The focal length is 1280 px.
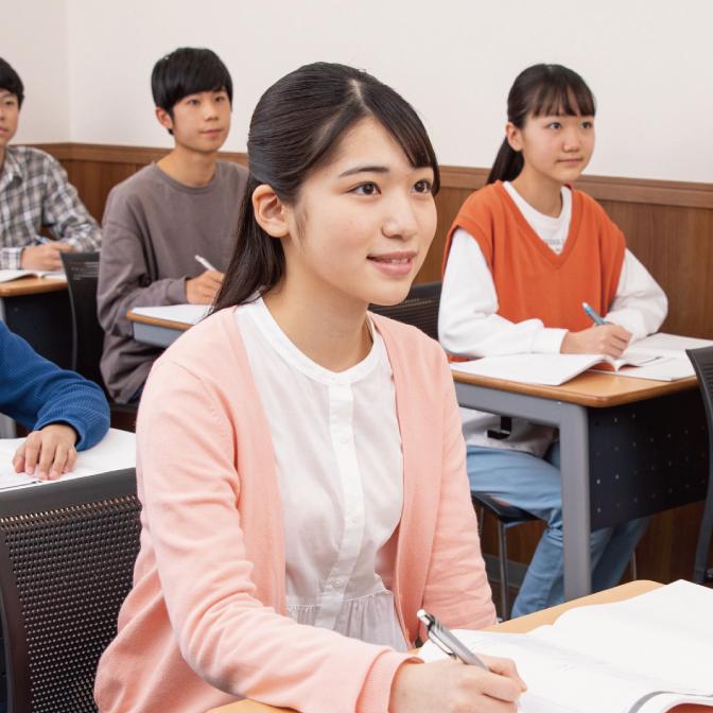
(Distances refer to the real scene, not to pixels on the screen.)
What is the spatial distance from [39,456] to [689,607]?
1028mm

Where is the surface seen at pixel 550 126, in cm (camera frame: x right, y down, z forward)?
(46, -55, 308)

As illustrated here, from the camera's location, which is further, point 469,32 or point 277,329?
point 469,32

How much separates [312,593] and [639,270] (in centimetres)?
203

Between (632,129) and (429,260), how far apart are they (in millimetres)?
870

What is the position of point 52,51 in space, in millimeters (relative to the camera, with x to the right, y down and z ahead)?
(-1255, -1259, 5315)

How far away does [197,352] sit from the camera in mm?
1355

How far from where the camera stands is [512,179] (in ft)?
10.7

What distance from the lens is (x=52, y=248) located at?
4.21m

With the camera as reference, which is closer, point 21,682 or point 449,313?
point 21,682

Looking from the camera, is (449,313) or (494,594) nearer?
(449,313)

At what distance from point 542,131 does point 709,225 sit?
544 mm

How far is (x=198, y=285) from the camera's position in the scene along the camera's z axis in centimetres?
354

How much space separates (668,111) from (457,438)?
2.04 m

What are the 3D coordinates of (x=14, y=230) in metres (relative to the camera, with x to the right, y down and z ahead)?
(-1.21, -0.45, 4.56)

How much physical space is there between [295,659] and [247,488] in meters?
0.24

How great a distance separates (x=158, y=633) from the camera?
4.45ft

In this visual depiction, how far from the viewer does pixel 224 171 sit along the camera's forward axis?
13.0 feet

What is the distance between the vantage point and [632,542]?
116 inches

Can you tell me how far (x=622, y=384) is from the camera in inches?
102

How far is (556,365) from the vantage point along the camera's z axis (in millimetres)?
2695

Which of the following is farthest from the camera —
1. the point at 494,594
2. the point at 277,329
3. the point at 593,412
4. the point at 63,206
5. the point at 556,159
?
the point at 63,206

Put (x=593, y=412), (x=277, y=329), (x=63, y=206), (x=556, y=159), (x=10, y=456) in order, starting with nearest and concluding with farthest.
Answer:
1. (x=277, y=329)
2. (x=10, y=456)
3. (x=593, y=412)
4. (x=556, y=159)
5. (x=63, y=206)
